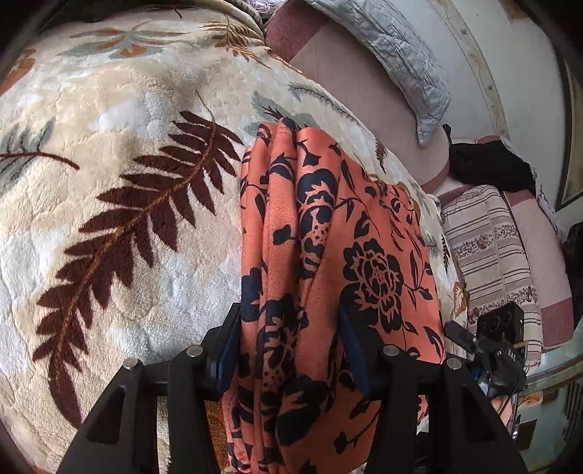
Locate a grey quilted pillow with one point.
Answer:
(401, 55)

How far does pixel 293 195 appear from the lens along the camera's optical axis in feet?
0.409

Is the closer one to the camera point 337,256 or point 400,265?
point 337,256

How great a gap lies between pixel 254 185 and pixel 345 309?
88mm

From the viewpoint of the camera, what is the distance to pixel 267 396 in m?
0.085

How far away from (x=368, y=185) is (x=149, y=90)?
0.190 metres

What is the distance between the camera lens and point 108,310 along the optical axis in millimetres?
71

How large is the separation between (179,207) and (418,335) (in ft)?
0.658

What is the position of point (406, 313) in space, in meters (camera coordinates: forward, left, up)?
(0.158, -0.093, -0.050)

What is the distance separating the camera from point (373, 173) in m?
0.353

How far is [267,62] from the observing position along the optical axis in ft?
0.896

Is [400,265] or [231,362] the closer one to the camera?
[231,362]

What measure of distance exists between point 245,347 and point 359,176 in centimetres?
15.5

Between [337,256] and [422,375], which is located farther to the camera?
[337,256]

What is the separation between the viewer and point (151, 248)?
95 millimetres

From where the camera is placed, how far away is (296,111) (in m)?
0.259

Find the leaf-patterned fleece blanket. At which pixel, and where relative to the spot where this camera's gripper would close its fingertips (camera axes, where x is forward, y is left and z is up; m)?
[128, 182], offset (-0.040, 0.085, 0.070)

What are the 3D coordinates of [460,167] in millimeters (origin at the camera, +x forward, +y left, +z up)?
(639, -655, 320)

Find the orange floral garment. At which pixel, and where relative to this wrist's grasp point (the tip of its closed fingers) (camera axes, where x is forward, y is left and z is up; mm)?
(328, 255), offset (-14, -20, 32)

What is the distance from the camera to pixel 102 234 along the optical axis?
7.7 centimetres
